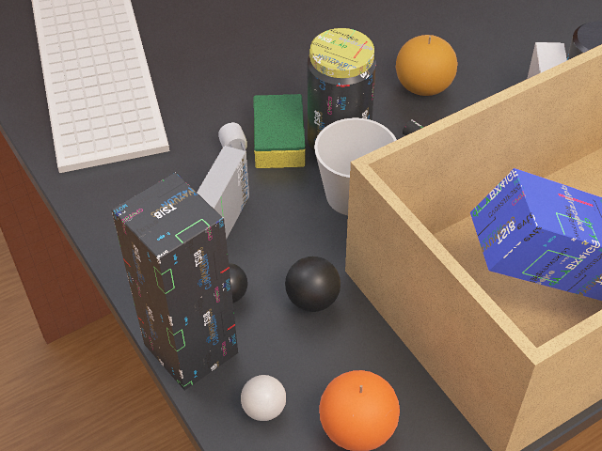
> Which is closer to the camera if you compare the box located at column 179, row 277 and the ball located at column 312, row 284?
the box
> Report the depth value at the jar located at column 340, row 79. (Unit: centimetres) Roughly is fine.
103 centimeters
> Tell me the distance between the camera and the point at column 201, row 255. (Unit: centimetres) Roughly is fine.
81 centimeters
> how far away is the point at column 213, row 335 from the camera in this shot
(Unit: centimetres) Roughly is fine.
90 centimeters
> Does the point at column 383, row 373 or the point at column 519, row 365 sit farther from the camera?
the point at column 383, row 373
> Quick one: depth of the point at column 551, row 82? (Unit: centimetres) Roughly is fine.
97 centimeters
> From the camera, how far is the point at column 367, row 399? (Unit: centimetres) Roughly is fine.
85 centimeters
